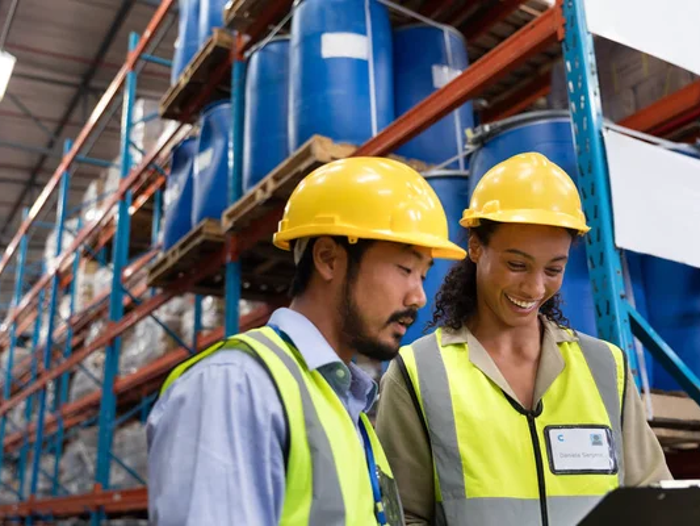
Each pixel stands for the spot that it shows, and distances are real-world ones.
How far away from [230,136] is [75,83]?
9.62m

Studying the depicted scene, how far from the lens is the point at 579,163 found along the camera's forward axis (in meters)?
2.67

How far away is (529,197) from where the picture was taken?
78.7 inches

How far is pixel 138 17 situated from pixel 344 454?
40.3 ft

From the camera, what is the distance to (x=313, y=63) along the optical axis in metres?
4.06

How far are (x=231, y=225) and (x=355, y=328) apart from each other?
3694 mm

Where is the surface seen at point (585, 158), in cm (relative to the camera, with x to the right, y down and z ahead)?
(85, -38, 265)

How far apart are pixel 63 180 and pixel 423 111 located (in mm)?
9328

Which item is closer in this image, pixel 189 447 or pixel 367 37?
pixel 189 447

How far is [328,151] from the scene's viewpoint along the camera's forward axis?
12.7ft

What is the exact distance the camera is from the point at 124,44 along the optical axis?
12821 millimetres

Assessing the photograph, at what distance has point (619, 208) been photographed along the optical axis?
2580mm

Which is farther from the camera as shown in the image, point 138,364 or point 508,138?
point 138,364

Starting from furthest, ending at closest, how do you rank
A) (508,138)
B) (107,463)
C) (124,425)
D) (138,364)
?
(124,425) > (138,364) > (107,463) > (508,138)

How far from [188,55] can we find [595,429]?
5.57m

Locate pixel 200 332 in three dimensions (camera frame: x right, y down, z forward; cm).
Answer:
(-149, 69, 727)

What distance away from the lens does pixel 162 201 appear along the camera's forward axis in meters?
9.25

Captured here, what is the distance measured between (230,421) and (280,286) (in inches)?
214

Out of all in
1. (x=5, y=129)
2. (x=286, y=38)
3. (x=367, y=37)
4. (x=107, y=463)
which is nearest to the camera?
(x=367, y=37)

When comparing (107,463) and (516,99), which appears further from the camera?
(107,463)

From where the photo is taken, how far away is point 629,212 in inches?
102

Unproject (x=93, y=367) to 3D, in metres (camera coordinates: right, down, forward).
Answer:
(-3.71, 1.51, 10.55)

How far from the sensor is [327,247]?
1.46 m
